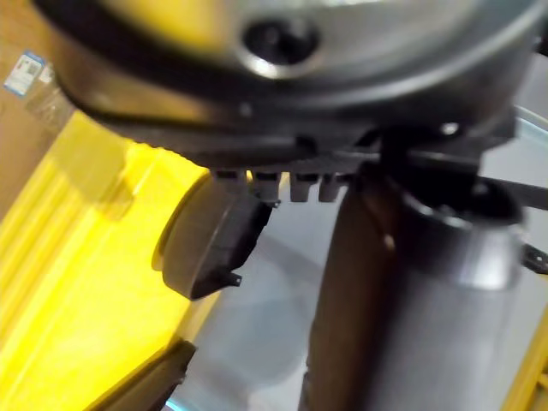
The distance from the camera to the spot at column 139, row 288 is 24.4 centimeters.
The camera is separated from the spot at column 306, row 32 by 4.0 centimeters.
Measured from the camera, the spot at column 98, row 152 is 13.8 centimeters away.
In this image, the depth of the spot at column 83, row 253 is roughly 15.3 centimeters.
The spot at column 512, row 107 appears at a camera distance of 5.3 centimeters.
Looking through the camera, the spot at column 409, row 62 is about 4.1 centimeters away.
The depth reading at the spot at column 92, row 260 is 16.4 centimeters.
